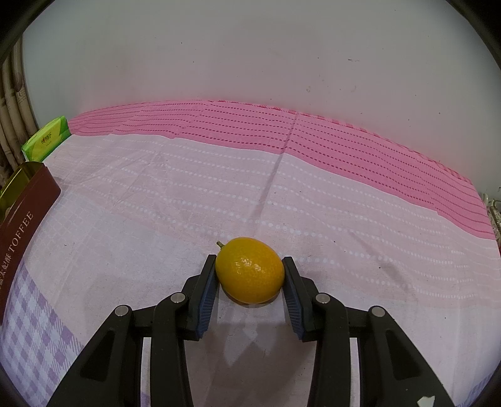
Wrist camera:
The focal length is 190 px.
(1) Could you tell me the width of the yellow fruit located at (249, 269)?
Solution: Roughly 3.7 cm.
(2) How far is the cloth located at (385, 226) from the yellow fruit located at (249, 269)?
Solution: Roughly 13.9 cm.
